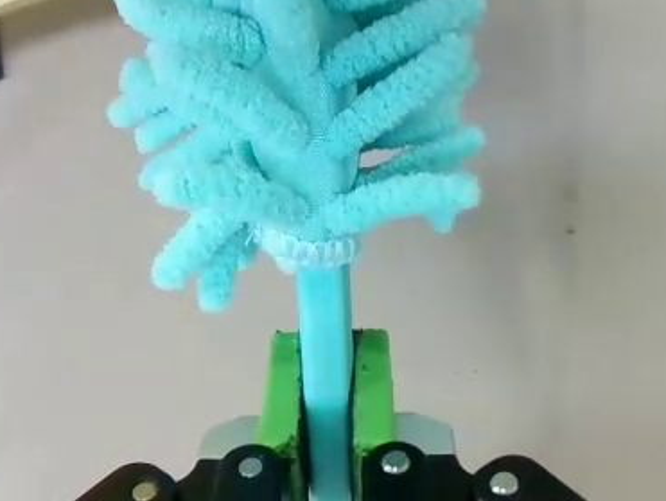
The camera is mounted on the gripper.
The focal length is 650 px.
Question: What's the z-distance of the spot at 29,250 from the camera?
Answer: Looks like 45.9cm.

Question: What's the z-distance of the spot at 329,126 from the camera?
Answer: Looks like 10.1cm.

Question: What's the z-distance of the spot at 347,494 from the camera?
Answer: Looks like 12.9cm.

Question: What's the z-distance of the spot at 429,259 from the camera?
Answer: Looks like 39.3cm.

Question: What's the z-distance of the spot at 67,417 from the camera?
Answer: Looks like 49.6cm.

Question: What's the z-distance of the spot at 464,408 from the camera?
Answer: Looks like 41.5cm.

